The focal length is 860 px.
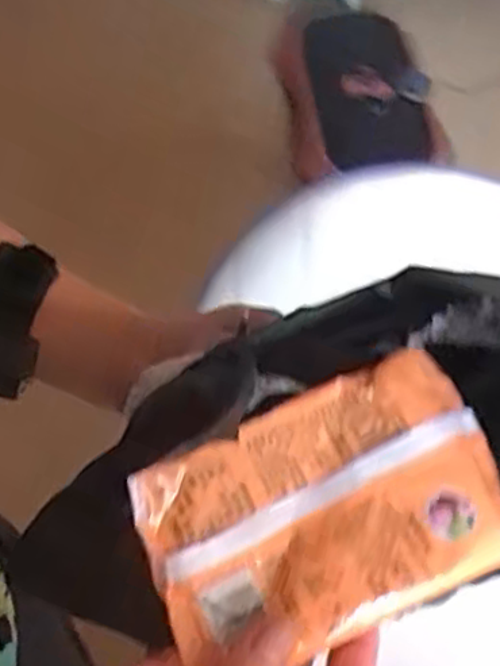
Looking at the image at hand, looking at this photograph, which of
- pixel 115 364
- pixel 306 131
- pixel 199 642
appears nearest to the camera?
pixel 199 642

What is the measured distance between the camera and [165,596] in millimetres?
305

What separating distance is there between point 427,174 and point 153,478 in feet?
1.712

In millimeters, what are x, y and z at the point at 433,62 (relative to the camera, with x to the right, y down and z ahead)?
(447, -656, 2183)

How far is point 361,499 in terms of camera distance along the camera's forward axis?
0.323 meters

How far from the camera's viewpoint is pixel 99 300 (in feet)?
1.646

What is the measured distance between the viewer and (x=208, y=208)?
2293 mm

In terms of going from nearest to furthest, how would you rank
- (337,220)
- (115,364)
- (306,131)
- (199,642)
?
(199,642) → (115,364) → (337,220) → (306,131)

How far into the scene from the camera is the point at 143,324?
502 millimetres

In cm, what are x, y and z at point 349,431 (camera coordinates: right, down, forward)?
(3.9, 3.9, 33.6)

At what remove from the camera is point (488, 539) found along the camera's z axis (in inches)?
12.29

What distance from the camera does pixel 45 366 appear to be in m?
0.505

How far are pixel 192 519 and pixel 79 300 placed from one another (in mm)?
222

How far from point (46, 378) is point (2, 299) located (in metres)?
0.062

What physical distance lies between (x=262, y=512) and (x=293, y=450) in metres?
0.027

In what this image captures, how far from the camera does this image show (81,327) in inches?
19.81

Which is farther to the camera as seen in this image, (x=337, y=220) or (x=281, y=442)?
(x=337, y=220)

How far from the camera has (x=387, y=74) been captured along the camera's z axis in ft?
6.596

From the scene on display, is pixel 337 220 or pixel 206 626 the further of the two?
pixel 337 220

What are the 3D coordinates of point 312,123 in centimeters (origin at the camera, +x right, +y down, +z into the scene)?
(15.5, -51.7, 220.3)

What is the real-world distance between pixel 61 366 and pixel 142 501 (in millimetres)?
217

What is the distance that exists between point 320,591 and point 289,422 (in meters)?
0.065

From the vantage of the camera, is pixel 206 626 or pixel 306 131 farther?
pixel 306 131
